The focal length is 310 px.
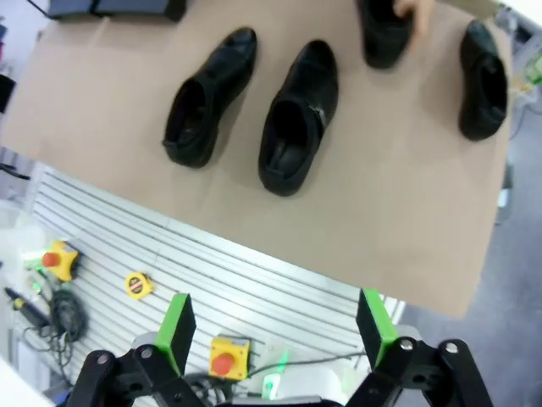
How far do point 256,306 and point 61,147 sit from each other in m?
0.55

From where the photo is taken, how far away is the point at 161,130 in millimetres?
526

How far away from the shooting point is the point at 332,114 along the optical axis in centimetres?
46.6

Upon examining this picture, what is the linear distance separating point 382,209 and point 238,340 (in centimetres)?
37.6

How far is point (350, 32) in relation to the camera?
488 mm

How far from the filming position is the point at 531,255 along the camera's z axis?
1180mm

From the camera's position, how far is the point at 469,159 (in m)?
0.44

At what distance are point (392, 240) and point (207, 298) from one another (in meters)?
0.40

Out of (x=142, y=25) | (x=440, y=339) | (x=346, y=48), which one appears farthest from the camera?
(x=440, y=339)

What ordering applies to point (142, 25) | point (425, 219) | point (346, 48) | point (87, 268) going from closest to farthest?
1. point (425, 219)
2. point (346, 48)
3. point (142, 25)
4. point (87, 268)

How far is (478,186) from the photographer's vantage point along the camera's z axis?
43.5 cm

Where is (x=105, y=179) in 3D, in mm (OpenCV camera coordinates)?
(-320, -60, 537)

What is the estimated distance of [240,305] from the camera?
0.62 metres

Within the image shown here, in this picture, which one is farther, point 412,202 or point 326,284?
point 326,284

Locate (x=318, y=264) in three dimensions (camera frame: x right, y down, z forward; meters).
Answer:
(0.074, 0.083, 0.467)

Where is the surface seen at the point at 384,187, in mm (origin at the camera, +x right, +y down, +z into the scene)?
(179, -35, 461)

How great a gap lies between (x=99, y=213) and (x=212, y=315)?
376 millimetres

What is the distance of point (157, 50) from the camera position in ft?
1.79

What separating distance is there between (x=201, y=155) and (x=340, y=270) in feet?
0.91

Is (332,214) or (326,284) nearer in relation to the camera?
(332,214)

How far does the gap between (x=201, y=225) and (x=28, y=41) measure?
9.410 feet

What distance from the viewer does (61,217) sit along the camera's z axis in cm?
70.6

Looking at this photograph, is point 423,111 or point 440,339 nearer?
point 423,111
